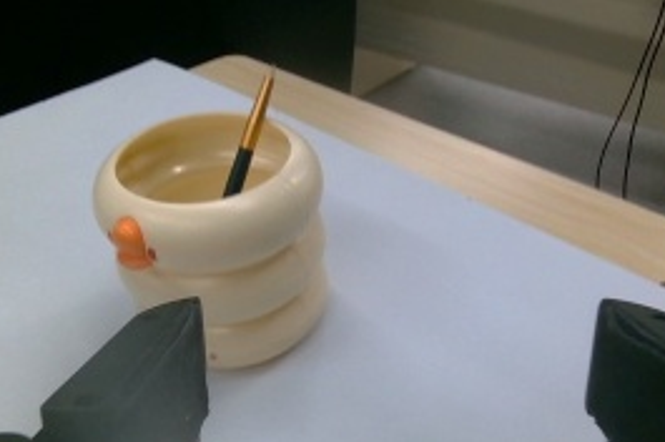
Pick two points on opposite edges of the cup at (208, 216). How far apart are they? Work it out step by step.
True size ≈ 12.5 cm
Endpoints: (204, 114), (216, 367)
Size in pixels = √((216 − 204)² + (367 − 114)²) = 253 px
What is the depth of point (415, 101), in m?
1.972
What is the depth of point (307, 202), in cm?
23.6
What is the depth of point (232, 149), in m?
0.279
